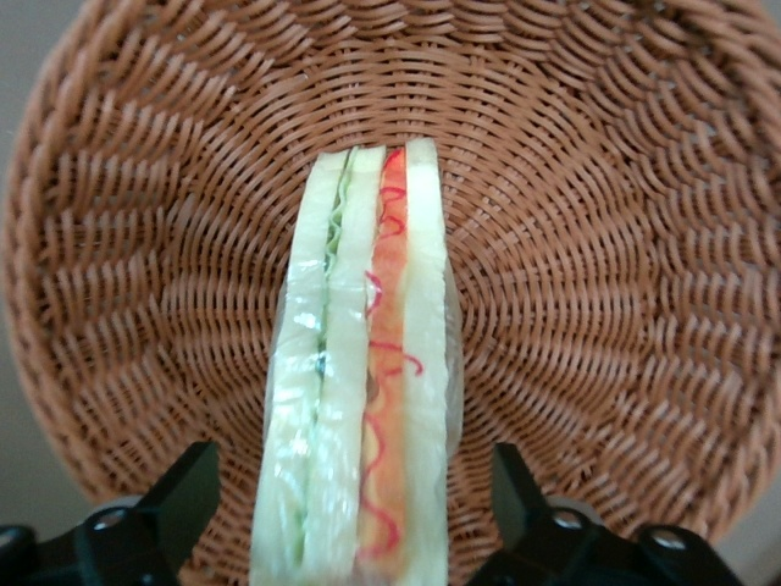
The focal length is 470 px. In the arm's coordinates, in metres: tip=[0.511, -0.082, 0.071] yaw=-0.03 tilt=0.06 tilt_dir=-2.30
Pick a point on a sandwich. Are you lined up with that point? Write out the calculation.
Sandwich: pixel (352, 477)
Spot straight below the gripper: (358, 450)
Error right in the image ≈ 0.003 m
Error up in the image ≈ 0.017 m, after correcting for the viewing angle (in raw pixels, the point is below the landing spot)
Image right, in the arm's axes = (cos(yaw), sin(yaw)) = (cos(-0.03), sin(-0.03)) = (1.000, -0.030)
Image up, in the arm's axes = (-sin(yaw), cos(yaw)) = (0.030, 1.000)
Move = error right × image right + error up × image up = 0.003 × (1.000, -0.030) + 0.017 × (0.030, 1.000) = (0.004, 0.017) m
New position = tip + move = (0.511, -0.082) + (0.004, 0.017) = (0.515, -0.065) m
Length of the move = √(0.004² + 0.017²) = 0.017 m
Lined up (within 0.02 m)? 0.017 < 0.02, so yes
